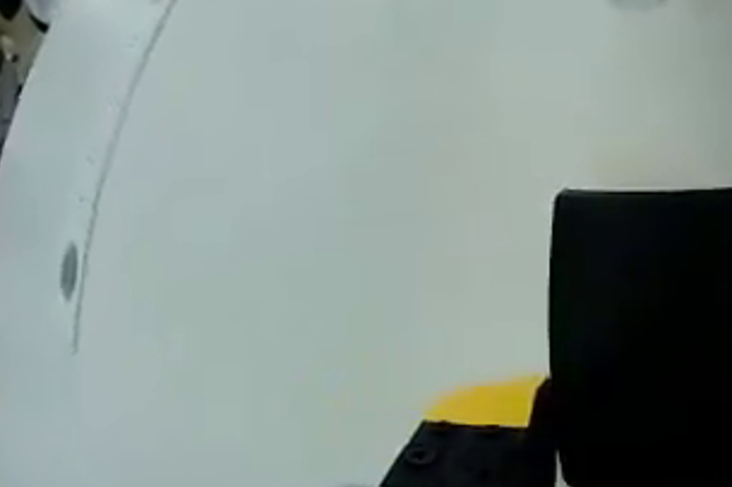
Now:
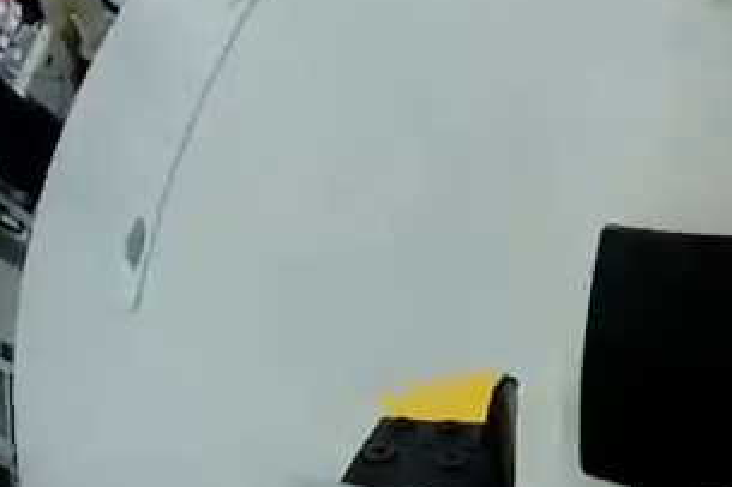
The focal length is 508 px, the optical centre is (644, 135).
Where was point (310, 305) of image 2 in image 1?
[249, 322]
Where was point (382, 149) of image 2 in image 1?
[311, 141]
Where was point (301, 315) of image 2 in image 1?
[240, 334]
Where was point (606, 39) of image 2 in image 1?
[544, 0]
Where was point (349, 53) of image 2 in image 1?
[271, 44]
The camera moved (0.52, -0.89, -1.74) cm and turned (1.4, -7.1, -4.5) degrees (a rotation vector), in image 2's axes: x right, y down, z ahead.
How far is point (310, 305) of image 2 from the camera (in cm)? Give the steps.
Same point in image 1: (249, 322)
Lens distortion: too large to triangulate
Depth by eye ≈ 17.1 cm
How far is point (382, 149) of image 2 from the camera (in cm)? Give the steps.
Same point in image 1: (311, 141)
Lens distortion: too large to triangulate
Depth by eye ≈ 20.0 cm
